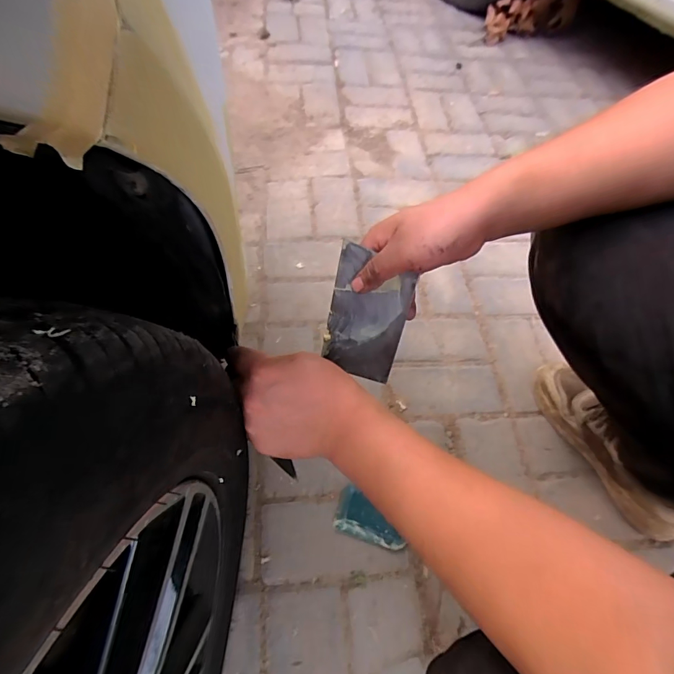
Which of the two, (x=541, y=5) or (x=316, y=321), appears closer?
(x=316, y=321)

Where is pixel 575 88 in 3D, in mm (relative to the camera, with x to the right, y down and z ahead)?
(741, -771, 1260)

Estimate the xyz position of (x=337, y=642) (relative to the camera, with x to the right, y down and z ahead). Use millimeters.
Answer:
(0, 379, 502)

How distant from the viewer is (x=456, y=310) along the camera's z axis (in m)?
0.785

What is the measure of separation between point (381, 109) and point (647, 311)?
38.37 inches

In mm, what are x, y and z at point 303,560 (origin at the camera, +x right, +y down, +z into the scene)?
(-44, 300, 543)

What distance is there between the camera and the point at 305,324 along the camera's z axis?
29.35 inches

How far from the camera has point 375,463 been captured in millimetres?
295

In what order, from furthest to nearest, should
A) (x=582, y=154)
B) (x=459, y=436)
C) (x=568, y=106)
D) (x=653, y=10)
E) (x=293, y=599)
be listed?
(x=568, y=106), (x=653, y=10), (x=459, y=436), (x=293, y=599), (x=582, y=154)

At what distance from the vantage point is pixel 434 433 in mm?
654

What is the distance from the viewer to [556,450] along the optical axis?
25.91 inches

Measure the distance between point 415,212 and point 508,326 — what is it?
52.5 cm

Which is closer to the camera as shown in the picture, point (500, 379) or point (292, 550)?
point (292, 550)

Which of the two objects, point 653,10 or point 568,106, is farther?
point 568,106

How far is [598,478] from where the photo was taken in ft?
2.095

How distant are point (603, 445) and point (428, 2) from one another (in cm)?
168.0

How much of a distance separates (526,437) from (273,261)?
0.561 m

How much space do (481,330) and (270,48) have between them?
1094 millimetres

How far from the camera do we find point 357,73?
1.219 meters

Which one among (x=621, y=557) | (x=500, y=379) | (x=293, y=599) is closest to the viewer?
(x=621, y=557)

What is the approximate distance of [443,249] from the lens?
1.077ft

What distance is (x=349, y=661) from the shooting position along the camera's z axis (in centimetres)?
49.4

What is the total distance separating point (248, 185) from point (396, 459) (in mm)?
830
